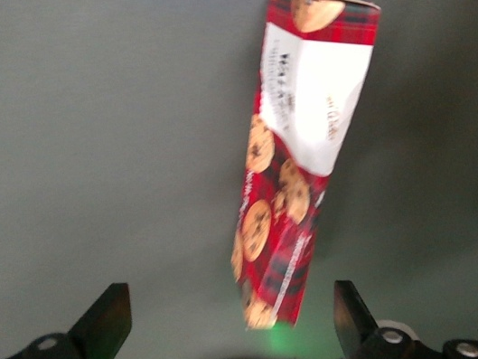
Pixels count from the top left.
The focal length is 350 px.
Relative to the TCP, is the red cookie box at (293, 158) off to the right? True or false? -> true
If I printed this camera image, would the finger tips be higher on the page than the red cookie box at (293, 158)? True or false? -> false
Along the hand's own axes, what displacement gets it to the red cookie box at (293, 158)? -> 3.6cm to the right, then 5.0cm up, then 6.8cm forward
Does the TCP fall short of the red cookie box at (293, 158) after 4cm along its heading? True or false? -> true
